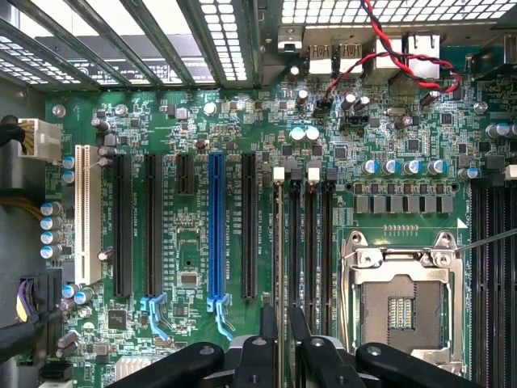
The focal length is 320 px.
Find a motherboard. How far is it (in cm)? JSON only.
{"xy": [212, 206], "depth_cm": 20.0}
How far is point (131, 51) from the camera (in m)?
0.156
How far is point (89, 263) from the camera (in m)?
0.193
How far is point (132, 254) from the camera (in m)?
0.206
